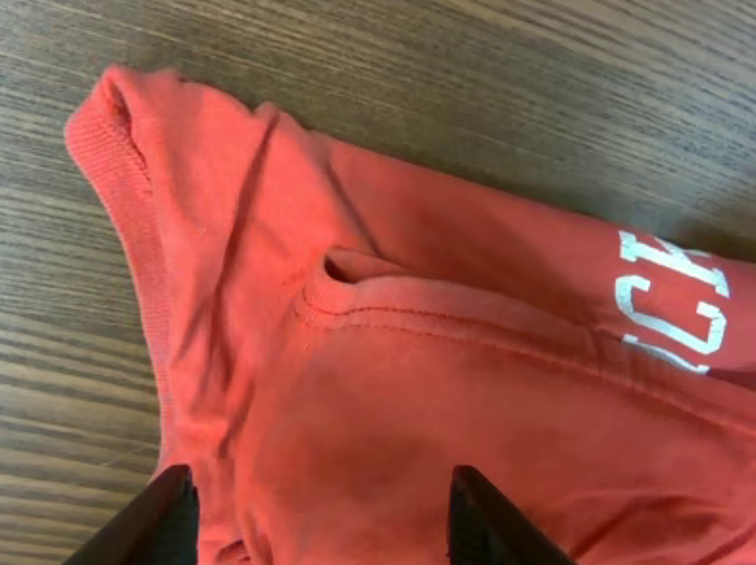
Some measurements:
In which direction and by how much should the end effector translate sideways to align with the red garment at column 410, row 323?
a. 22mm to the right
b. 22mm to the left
a. 22mm to the right
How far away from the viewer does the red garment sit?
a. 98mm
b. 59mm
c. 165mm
c. 165mm
